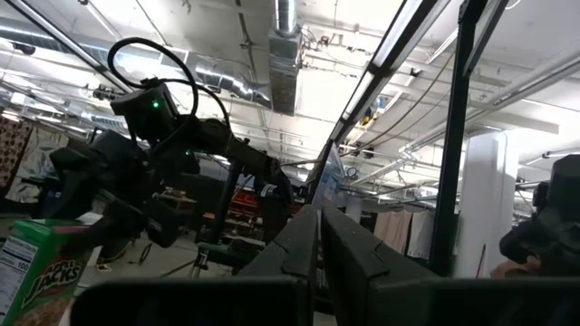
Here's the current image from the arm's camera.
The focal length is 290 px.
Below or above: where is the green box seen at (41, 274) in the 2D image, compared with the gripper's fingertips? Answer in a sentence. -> In the 2D image, the green box seen at (41, 274) is below the gripper's fingertips.
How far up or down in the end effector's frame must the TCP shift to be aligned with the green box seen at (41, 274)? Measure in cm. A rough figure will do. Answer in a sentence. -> In the end effector's frame, the vertical correction needed to align with the green box seen at (41, 274) is 15 cm down.
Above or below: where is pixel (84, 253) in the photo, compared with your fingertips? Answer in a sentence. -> In the photo, pixel (84, 253) is below the fingertips.
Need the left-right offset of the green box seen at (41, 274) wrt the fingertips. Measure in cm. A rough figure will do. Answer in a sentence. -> To be in line with the green box seen at (41, 274), the fingertips should slide 27 cm left.
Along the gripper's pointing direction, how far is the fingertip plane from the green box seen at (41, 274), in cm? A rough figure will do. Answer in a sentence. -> The axial distance from the jaws to the green box seen at (41, 274) is 15 cm.
